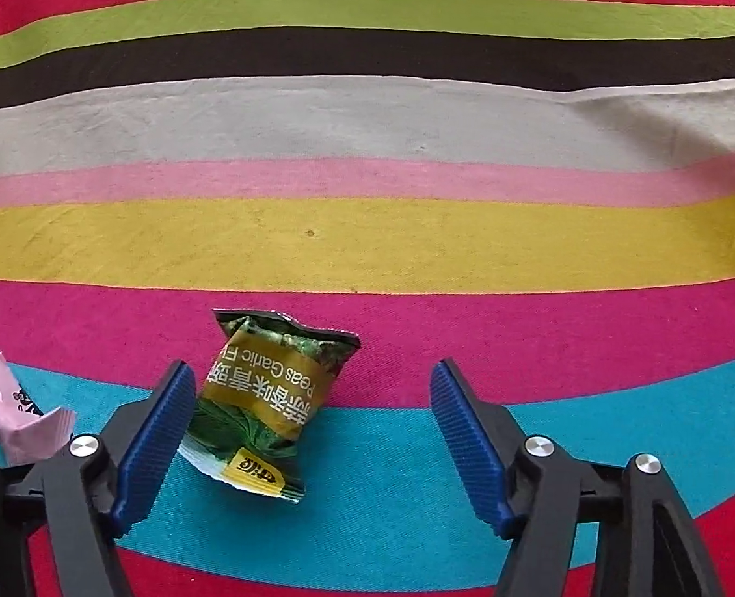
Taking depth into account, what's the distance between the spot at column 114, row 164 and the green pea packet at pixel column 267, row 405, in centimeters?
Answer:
15.7
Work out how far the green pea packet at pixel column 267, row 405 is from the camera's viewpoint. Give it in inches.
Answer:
4.4
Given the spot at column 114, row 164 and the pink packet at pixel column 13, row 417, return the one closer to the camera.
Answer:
pink packet at pixel column 13, row 417
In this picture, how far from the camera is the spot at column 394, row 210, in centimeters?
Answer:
16.7
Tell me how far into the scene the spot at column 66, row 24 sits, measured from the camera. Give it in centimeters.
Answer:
18.2
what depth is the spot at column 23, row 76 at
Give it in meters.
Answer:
0.175
